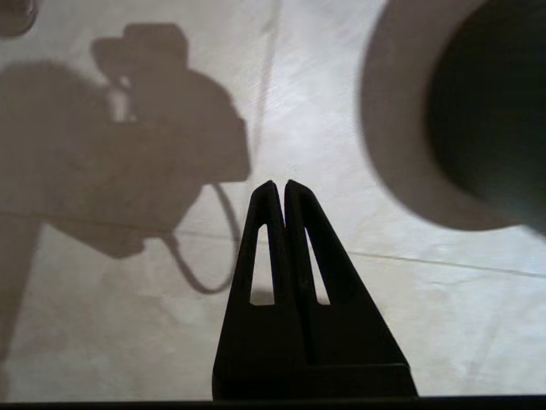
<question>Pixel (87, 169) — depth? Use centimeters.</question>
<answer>33 centimeters.</answer>
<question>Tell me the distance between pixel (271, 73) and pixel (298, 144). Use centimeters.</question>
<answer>7 centimeters.</answer>
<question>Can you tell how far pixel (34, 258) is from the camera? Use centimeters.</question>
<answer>35 centimeters.</answer>
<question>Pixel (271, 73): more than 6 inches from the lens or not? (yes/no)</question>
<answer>Yes.</answer>
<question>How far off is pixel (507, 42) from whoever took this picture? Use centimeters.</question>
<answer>28 centimeters.</answer>
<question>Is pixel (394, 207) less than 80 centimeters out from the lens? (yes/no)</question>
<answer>Yes.</answer>
